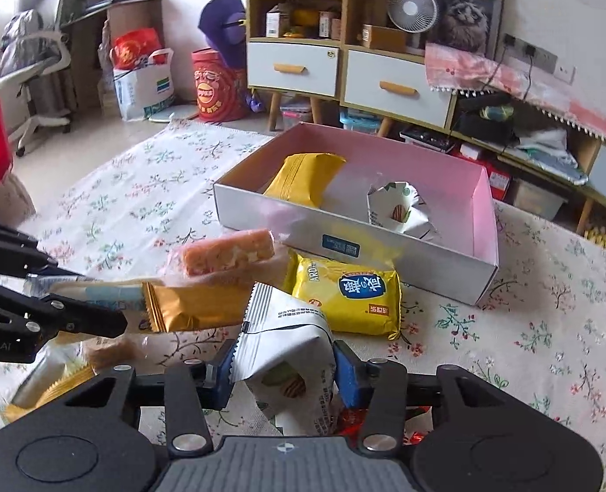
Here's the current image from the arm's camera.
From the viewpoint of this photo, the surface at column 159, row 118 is 1.45 m away.
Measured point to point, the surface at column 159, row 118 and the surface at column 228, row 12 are 0.66 m apart.
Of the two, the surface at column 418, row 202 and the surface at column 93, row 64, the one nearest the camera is the surface at column 418, row 202.
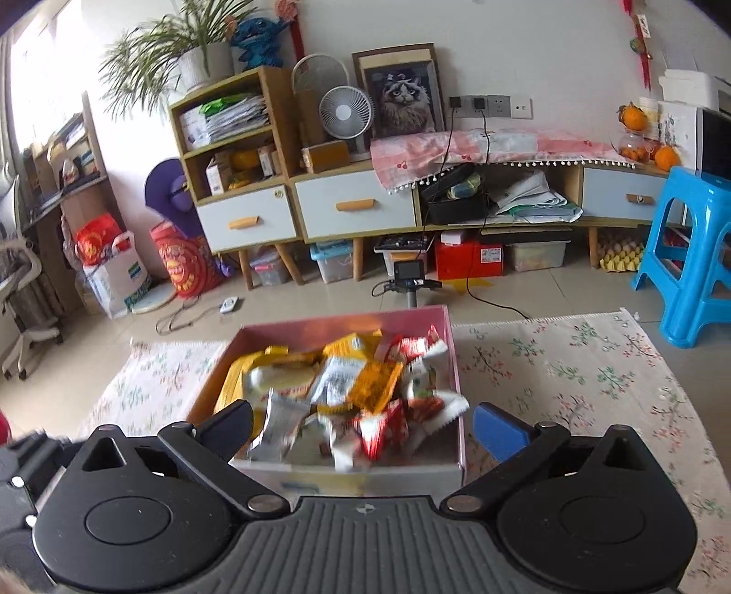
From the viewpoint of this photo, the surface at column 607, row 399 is 0.27 m away.
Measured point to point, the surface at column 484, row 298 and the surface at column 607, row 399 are 0.75 m apart.
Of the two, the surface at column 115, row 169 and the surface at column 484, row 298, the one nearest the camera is the surface at column 484, row 298.
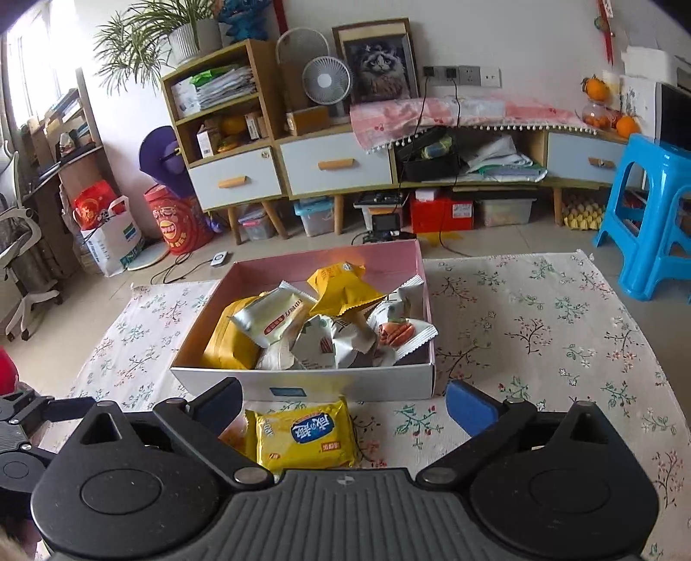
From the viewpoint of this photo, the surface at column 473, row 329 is 0.31 m away.
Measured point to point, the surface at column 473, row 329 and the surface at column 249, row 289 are 0.29 m apart.
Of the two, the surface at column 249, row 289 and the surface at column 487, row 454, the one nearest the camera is the surface at column 487, row 454.
